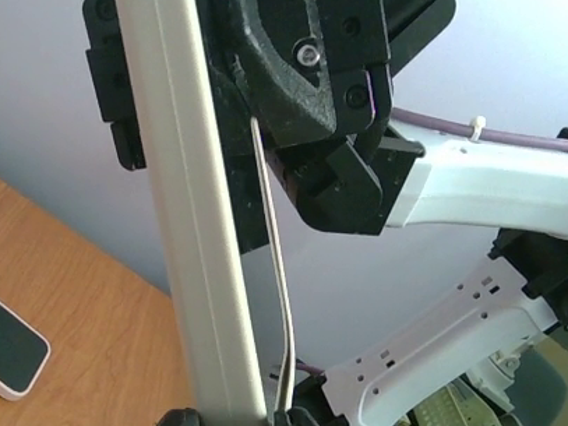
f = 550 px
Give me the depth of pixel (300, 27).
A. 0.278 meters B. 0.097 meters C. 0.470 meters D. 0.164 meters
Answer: D
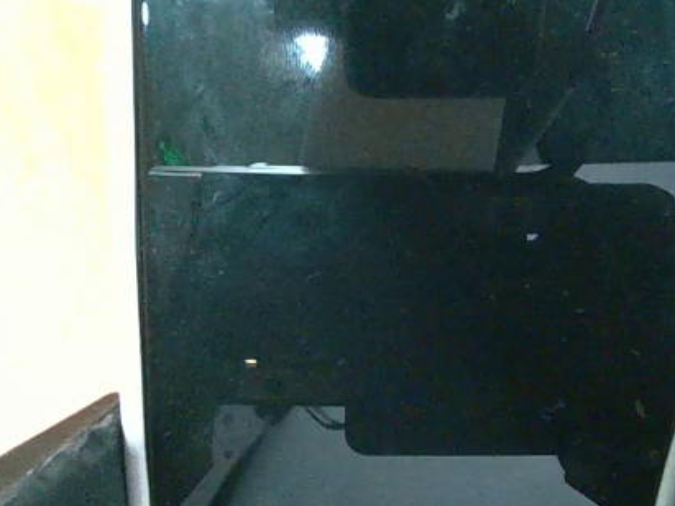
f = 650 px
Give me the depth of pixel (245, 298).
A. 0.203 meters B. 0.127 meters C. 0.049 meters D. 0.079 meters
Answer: D
